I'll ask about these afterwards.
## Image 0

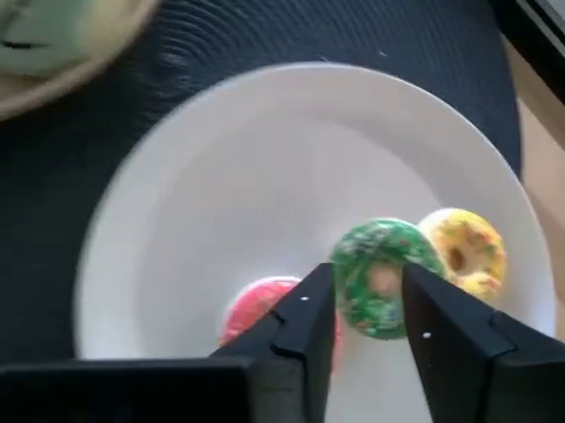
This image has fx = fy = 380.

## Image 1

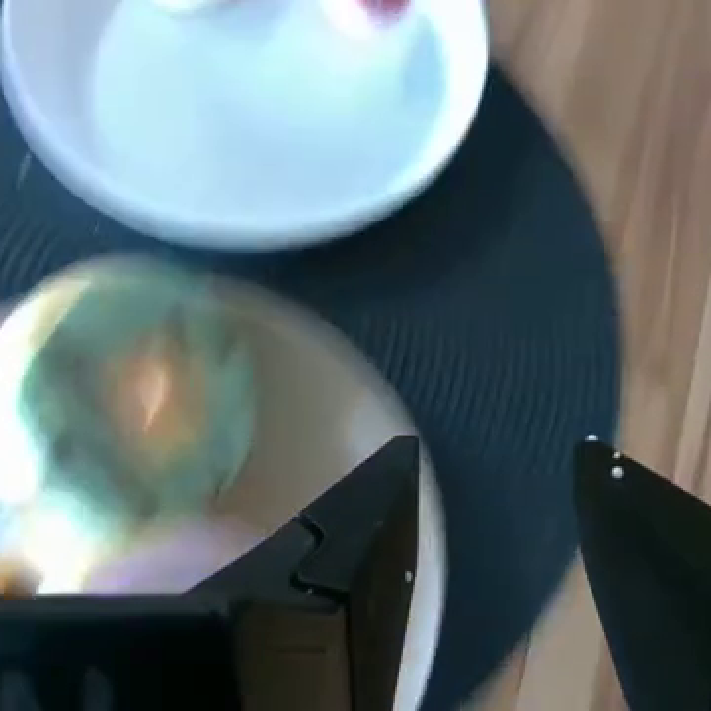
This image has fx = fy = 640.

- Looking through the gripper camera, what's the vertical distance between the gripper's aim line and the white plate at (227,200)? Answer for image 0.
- Move 0.1 cm up.
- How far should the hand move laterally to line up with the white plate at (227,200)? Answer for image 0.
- 6.0 cm left, more or less.
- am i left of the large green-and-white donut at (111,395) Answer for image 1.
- No.
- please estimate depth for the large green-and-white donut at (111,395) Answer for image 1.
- It's roughly 18.0 cm from the lens.
